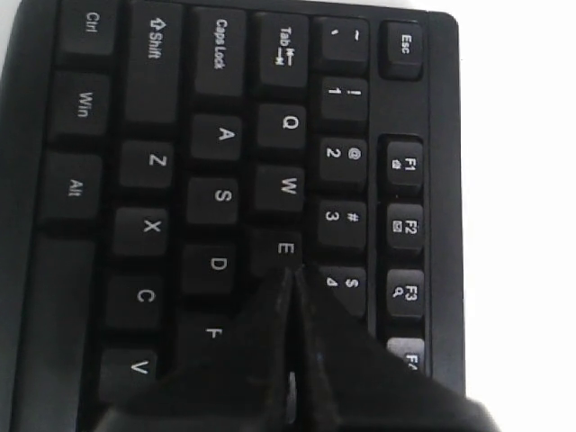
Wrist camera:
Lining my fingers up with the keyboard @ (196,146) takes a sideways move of 27 millimetres to the left.
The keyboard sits 128 millimetres from the camera.
